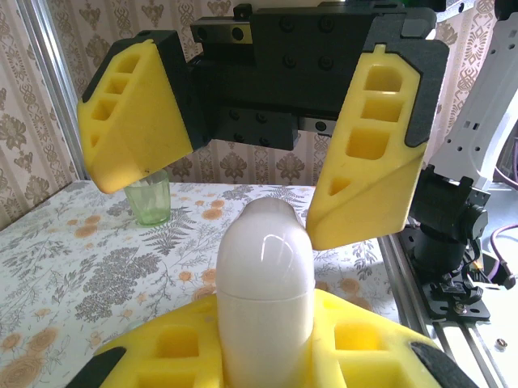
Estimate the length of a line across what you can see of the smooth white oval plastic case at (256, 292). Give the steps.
Actual size: about 1.9 cm
Endpoints: (217, 292), (313, 292)
Apparent size = 313 - 217 = 96 px
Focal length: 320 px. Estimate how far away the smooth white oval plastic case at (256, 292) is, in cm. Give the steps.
Distance = focal length * actual size / apparent size = 320 * 1.9 / 96 = 6.3 cm
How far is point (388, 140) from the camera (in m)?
0.09
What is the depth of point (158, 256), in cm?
51.7
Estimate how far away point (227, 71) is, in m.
0.15
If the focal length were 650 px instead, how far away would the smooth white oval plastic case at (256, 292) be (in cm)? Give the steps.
Distance = focal length * actual size / apparent size = 650 * 1.9 / 96 = 12.9 cm
